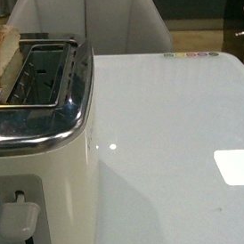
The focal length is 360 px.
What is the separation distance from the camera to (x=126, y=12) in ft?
3.296

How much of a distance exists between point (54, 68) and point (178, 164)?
0.759 ft

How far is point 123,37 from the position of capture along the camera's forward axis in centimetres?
102.4

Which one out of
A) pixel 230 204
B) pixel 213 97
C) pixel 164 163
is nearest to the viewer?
pixel 230 204

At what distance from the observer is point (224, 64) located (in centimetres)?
83.2

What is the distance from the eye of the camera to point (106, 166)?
51.8 cm

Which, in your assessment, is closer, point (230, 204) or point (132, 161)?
point (230, 204)

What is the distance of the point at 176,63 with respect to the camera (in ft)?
2.737

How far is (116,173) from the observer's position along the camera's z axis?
50.6cm

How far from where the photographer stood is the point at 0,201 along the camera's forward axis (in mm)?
262

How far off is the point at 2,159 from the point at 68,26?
83.7cm

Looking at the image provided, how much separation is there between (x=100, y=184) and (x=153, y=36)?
0.587m

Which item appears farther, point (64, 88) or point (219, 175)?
point (219, 175)

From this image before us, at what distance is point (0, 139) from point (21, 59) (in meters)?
0.174

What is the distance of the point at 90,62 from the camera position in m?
0.373

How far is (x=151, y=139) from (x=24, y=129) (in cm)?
34.4

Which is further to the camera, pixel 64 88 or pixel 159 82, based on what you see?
pixel 159 82

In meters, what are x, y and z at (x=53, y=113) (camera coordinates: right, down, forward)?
(-0.053, -0.007, 0.272)

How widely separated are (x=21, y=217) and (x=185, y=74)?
1.989 feet

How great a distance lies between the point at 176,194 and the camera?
1.552 ft

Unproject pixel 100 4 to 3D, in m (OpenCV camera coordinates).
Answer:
(-0.063, -0.339, 1.010)

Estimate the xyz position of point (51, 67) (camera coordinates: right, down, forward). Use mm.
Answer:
(-85, -66, 421)

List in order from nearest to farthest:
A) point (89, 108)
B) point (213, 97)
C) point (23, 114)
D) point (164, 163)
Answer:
point (23, 114) < point (89, 108) < point (164, 163) < point (213, 97)
